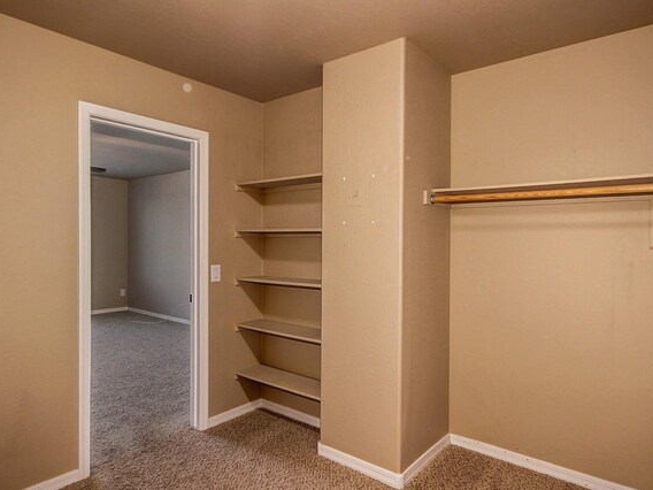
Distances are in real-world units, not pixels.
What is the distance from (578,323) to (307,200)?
1.99m

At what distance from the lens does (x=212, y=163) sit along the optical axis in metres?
3.12

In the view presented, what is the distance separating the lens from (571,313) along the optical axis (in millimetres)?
2373

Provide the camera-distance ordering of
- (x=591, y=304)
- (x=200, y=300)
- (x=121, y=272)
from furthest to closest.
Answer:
(x=121, y=272)
(x=200, y=300)
(x=591, y=304)

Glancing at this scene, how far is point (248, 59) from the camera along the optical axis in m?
2.62

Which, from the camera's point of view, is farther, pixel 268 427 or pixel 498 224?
pixel 268 427

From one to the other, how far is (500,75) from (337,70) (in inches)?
40.9

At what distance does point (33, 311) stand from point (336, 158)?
1909 millimetres

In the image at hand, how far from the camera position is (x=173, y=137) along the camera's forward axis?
9.54ft

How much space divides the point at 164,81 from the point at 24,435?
2262 mm

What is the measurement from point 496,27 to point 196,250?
2375mm

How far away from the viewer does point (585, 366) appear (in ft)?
7.64

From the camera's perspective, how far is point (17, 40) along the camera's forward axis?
2.20m

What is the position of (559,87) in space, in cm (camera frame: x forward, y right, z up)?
(240, 137, 92)

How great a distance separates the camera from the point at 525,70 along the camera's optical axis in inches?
98.9

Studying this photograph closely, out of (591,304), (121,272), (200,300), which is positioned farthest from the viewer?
(121,272)

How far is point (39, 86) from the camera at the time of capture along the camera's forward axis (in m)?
2.28

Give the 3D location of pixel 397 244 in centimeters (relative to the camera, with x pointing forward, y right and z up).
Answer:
(233, 40, 0)

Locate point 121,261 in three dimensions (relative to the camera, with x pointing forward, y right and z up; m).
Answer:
(7.93, -3.89, -0.32)

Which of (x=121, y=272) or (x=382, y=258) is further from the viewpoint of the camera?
(x=121, y=272)

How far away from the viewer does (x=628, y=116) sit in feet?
7.25

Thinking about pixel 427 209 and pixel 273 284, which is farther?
pixel 273 284

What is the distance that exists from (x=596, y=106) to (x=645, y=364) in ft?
4.68
